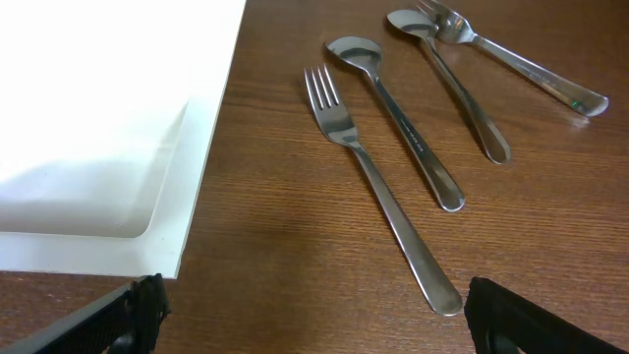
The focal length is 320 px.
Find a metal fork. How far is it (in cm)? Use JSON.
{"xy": [335, 122], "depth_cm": 24.7}
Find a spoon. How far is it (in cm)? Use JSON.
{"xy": [359, 52], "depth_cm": 28.9}
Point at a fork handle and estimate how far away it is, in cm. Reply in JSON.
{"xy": [580, 98], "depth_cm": 26.5}
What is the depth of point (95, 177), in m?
0.21
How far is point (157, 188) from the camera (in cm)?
21.1
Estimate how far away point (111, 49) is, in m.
0.28
